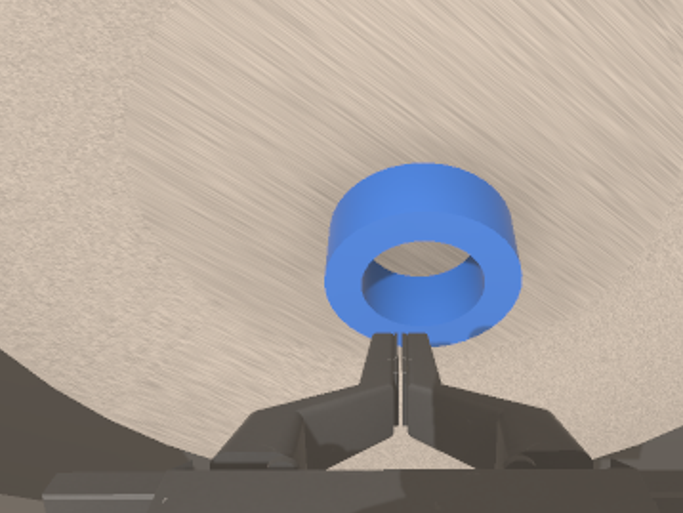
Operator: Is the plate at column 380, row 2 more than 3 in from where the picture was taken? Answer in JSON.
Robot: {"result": true}
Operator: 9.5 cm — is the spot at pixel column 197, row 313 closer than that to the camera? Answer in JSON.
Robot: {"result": false}
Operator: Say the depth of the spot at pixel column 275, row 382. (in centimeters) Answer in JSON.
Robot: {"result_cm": 23.4}
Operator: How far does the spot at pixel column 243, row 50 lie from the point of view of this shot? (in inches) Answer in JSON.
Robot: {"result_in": 6.1}
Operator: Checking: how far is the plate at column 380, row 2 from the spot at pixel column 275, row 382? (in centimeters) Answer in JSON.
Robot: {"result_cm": 13.4}
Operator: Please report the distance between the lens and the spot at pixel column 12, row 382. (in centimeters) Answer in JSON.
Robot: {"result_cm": 25.7}
